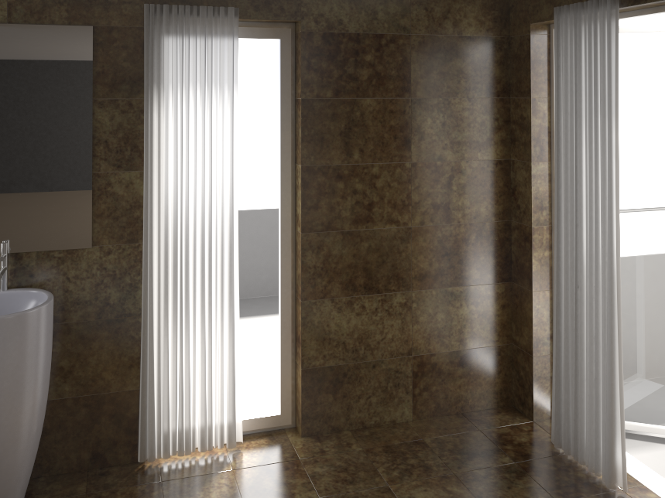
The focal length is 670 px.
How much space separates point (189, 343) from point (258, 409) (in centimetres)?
89

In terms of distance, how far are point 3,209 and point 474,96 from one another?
99.6 inches

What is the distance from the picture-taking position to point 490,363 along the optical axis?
4141 mm

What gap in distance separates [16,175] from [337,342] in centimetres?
185

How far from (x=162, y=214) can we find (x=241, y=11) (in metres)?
1.10

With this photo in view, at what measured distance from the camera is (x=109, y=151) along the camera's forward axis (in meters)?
3.23

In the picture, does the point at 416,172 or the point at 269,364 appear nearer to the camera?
the point at 416,172

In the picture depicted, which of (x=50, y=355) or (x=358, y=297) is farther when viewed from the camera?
(x=358, y=297)

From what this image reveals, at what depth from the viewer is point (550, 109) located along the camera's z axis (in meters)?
3.71

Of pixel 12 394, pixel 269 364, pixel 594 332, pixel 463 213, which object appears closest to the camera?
pixel 12 394

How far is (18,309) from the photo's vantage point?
10.5ft

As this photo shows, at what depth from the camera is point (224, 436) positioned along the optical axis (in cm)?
371

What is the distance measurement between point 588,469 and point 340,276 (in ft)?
4.81

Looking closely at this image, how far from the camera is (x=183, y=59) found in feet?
10.5

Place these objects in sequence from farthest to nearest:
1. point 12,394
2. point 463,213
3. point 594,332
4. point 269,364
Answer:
point 269,364 > point 463,213 > point 594,332 > point 12,394

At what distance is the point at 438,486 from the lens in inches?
136

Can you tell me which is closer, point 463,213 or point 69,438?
point 69,438

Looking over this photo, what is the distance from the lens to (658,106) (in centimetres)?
356

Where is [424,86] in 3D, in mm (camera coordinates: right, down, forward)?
(520, -895, 3666)

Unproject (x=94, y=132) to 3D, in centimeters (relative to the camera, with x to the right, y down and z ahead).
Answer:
(-116, -55, 318)

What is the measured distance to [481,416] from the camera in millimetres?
4109

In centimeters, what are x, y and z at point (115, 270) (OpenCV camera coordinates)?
(-106, 10, 336)

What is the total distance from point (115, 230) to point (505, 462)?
2.22 metres
